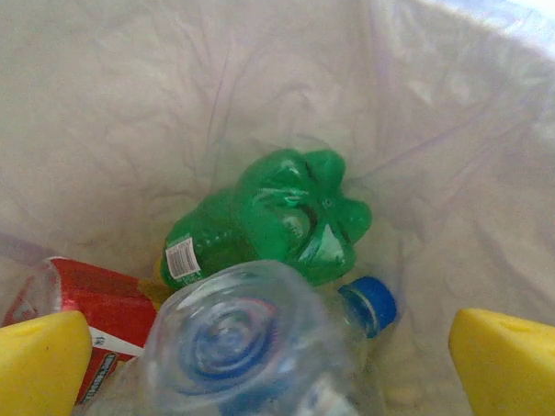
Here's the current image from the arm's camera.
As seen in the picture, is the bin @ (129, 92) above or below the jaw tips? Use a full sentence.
In the picture, the bin @ (129, 92) is above the jaw tips.
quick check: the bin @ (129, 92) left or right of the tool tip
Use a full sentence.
Relative to my fingers, the bin @ (129, 92) is on my left.
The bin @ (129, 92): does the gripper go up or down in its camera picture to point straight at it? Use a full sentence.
In the wrist camera image, pointing straight at the bin @ (129, 92) requires the gripper to move up.
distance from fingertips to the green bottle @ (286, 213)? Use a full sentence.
Measured at the fingertips, my distance to the green bottle @ (286, 213) is 5.5 centimeters.
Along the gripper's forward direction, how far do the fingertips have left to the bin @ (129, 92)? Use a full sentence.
The forward offset of the bin @ (129, 92) from the gripper's fingertips along the gripper's axis is 7.9 centimeters.
